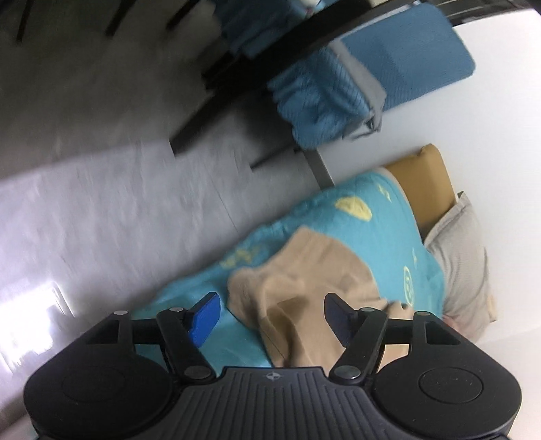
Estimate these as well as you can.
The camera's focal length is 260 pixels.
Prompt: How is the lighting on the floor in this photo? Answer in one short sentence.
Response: The grey floor is fairly dim, with a bright reflection at the lower left.

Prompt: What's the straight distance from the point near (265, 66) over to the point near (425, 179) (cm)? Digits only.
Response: 67.4

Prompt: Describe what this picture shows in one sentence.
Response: A dark gripper reaches in from the bottom of a tilted indoor view, in front of a crumpled beige cloth lying on teal printed fabric, with a grey floor to the left and dark legs and blue fabric near the top.

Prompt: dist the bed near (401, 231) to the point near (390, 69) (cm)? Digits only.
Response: 70.2

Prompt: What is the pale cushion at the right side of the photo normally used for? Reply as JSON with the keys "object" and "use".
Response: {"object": "pillow", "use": "supporting the head or body while resting"}

